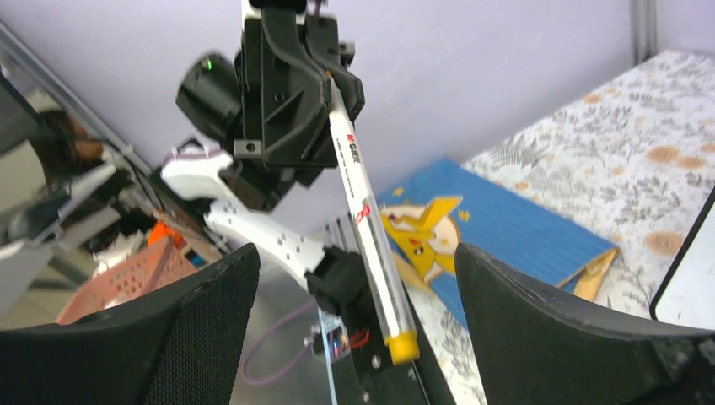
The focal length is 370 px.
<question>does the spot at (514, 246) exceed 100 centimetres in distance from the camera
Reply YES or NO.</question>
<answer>NO</answer>
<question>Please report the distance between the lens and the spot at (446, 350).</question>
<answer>50.6 centimetres</answer>
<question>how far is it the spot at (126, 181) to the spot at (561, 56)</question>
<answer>92.8 centimetres</answer>
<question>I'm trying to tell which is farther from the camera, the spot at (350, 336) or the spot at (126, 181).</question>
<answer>the spot at (126, 181)</answer>
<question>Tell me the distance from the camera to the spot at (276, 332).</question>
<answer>68.5 centimetres</answer>
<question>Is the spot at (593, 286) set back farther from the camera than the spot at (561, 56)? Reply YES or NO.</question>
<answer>NO</answer>
